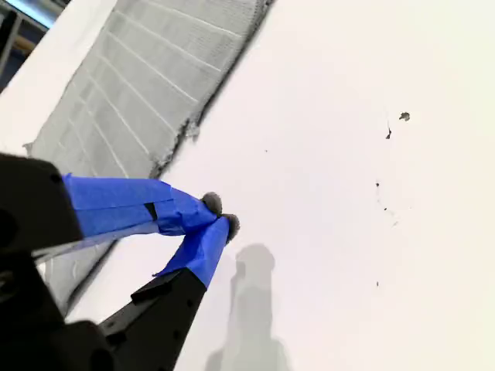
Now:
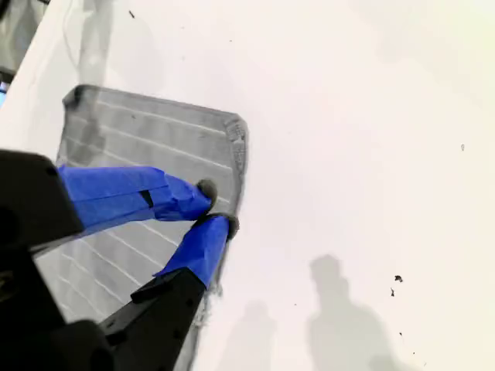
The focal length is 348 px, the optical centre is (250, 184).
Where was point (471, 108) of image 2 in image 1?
out of view
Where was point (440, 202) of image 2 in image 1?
out of view
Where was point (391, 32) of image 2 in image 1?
out of view
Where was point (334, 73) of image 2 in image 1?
out of view
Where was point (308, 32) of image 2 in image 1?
out of view
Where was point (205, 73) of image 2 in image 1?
out of view
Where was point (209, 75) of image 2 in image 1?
out of view
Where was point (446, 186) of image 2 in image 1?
out of view
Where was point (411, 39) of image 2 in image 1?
out of view
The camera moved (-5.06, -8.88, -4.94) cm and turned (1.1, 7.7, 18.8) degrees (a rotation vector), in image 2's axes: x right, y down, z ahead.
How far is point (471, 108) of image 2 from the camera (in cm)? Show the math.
In image 1: out of view, so can't triangulate
Estimated depth ≈ 16.3 cm
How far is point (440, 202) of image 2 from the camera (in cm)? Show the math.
In image 1: out of view, so can't triangulate
Estimated depth ≈ 16.7 cm
